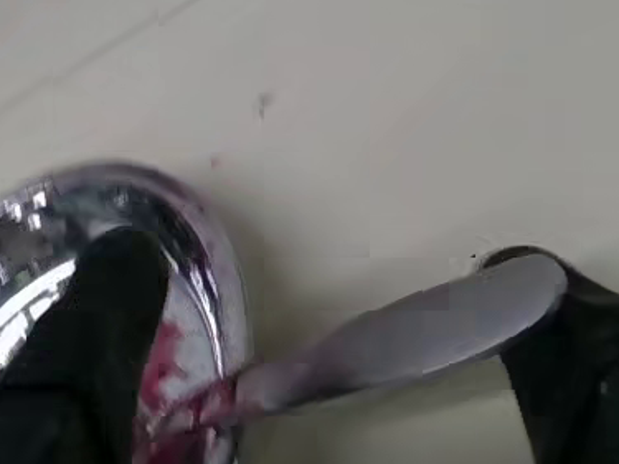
What's the camera depth reading for the spoon at x=396, y=339, in millimeters? Roughly is fine. Write numbers in words.
Eighty millimetres.
Between the point at x=370, y=299 and the point at x=527, y=268, which is further from where the shot was taken?
The point at x=370, y=299.
Determine whether the point at x=380, y=255 is positioned farther from the camera than the point at x=425, y=337.
Yes.
